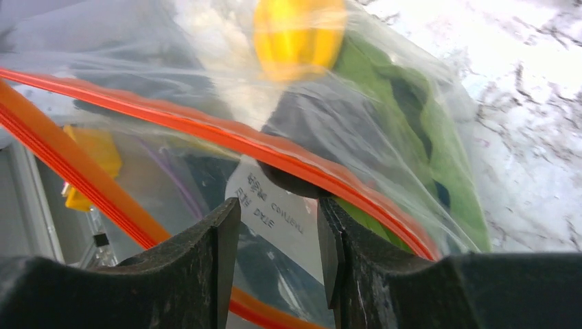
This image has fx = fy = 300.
Quick one: depth of point (411, 26)?
25.6 centimeters.
Find the distance between point (10, 161) and the camera.
184.3 centimeters.
Hey, which is nearer the camera, point (416, 28) or point (348, 273)?
Point (348, 273).
If I'm looking through this camera, how far away is point (553, 171)?
20.4 centimeters.
